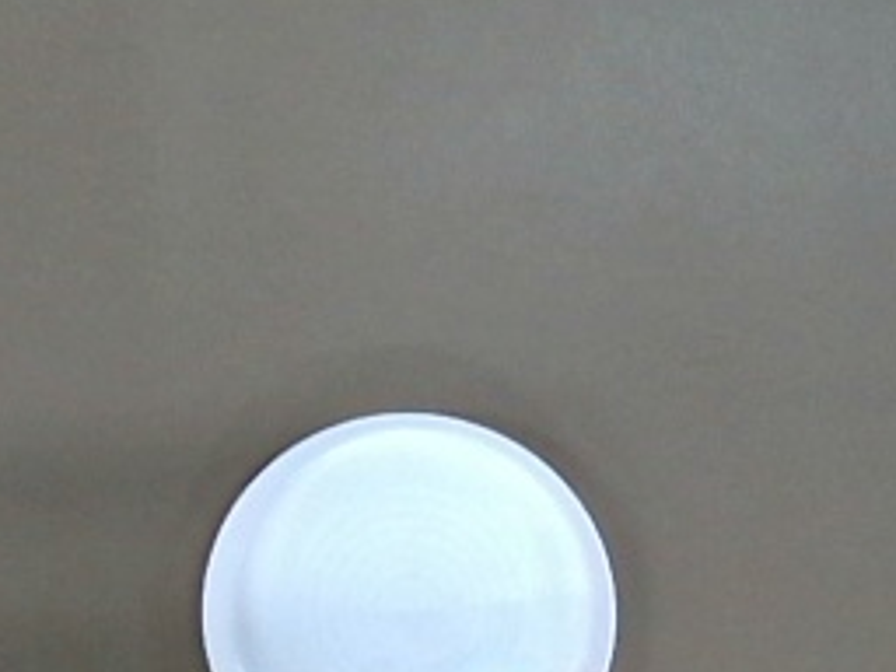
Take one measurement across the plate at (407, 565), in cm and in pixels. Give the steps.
Real size ≈ 18.3 cm
Edge pixels: (204, 614), (614, 614)
Size in pixels = 614 - 204 = 410 px
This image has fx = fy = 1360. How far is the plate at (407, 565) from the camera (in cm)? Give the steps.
Depth = focal length × real size / size in pixels = 1360 × 18.3 / 410 = 60.7 cm
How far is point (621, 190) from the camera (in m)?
0.59
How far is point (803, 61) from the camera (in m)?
0.58
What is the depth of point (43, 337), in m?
0.61
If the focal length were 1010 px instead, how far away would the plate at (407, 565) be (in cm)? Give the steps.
Depth = focal length × real size / size in pixels = 1010 × 18.3 / 410 = 45.1 cm
